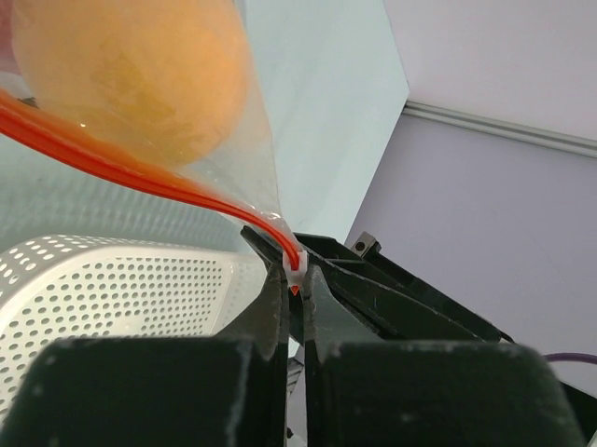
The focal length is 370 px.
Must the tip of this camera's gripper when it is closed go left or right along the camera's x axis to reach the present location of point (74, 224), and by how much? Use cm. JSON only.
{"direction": "left", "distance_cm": 18.8}

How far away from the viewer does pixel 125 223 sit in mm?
345

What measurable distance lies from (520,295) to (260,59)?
723 millimetres

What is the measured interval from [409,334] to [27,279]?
0.21 metres

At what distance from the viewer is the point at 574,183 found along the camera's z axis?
76.8cm

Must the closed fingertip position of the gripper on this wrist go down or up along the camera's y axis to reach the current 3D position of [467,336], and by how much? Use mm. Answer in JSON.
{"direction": "down", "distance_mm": 34}

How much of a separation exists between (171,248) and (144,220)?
0.10 m

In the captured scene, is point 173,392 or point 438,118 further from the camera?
point 438,118

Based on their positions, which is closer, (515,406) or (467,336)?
(515,406)

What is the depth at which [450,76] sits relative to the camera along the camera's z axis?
0.75 m

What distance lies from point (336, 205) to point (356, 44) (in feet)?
1.00

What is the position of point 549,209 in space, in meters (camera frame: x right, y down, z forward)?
(0.546, -0.030, 0.780)

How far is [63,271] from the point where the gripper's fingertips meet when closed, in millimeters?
159

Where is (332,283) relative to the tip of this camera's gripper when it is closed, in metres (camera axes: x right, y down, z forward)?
(0.017, 0.010, 0.015)

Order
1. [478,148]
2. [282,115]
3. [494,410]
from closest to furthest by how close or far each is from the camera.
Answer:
1. [494,410]
2. [282,115]
3. [478,148]

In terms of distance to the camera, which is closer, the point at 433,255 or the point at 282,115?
the point at 282,115

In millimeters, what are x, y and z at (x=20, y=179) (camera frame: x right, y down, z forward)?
(-200, -31, 260)

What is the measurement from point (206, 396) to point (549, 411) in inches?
1.13

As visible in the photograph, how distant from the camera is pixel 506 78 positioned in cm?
68.0

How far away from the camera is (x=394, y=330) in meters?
0.16

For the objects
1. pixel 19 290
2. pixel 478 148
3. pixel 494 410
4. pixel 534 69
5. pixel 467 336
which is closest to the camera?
pixel 494 410

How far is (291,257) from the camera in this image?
0.14 meters

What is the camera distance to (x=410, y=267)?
0.88 meters

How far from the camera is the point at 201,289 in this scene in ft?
1.50

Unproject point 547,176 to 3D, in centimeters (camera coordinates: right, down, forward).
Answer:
(54.8, -10.3, 79.2)

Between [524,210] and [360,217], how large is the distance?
373mm

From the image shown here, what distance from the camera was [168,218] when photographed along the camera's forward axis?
38.4 centimetres
